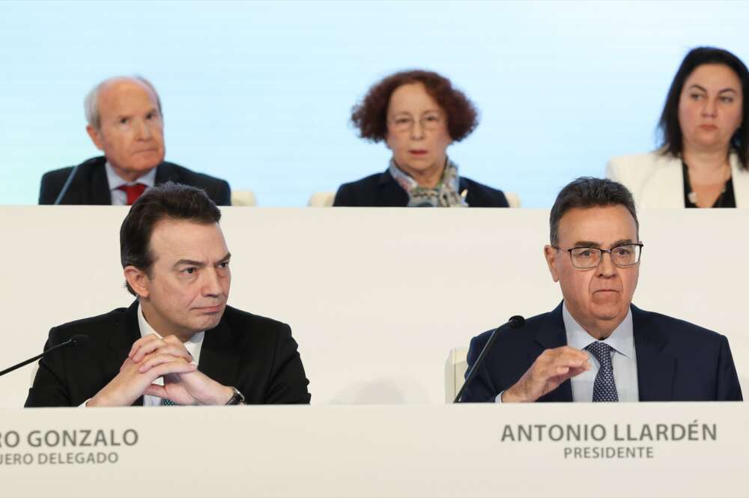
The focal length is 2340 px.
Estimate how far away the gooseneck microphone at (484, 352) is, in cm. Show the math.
Opposite edges: (521, 316), (452, 402)
Physical size across the view ≈ 19.7 cm
Size in the image = √((521 − 452)² + (402 − 316)²) = 110 px
Distance from the camera = focal length × physical size / size in the image = 2340 × 19.7 / 110 = 419.1 cm
